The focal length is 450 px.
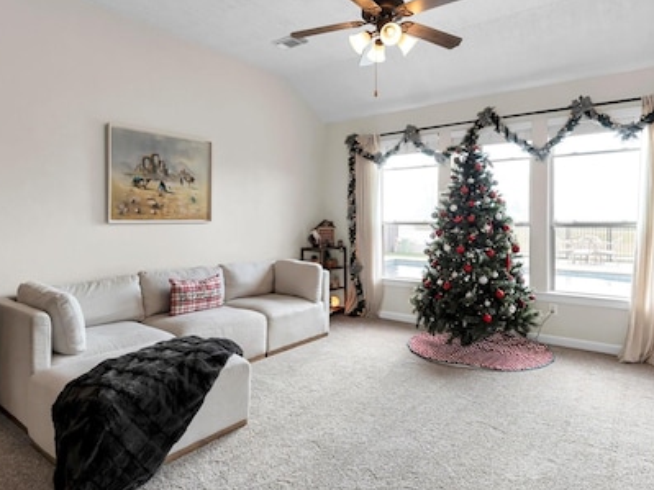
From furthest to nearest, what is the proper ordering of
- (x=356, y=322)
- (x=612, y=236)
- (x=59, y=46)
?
(x=356, y=322) → (x=612, y=236) → (x=59, y=46)

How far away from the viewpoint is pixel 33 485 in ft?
7.88

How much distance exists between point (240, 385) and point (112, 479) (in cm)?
90

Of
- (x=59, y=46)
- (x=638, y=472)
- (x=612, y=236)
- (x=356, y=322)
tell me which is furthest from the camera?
(x=356, y=322)

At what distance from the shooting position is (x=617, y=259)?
4568 mm

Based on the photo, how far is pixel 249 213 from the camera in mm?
5653

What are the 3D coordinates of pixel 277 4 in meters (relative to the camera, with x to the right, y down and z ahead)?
(-0.43, -2.13, 3.97)

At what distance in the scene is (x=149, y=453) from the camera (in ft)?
7.85

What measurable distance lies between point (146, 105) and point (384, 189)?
325cm

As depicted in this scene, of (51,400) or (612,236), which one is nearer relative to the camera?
(51,400)

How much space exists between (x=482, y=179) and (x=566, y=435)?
2.60 meters

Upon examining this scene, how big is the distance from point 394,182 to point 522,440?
4093 mm

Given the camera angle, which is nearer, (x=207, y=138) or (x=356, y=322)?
(x=207, y=138)

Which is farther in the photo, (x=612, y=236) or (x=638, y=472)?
(x=612, y=236)

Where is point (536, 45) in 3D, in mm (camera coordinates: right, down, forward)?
(2111, -2006, 4402)

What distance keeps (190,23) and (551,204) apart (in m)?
4.24

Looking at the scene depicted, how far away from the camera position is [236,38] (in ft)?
15.7

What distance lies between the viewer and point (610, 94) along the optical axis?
4.46 metres

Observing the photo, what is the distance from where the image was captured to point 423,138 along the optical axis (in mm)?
5806

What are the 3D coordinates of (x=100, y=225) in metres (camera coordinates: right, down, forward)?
(-2.09, -0.18, 4.25)

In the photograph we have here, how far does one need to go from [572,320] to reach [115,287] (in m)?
4.62

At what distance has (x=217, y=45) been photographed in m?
4.96

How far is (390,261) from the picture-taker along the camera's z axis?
6359 mm
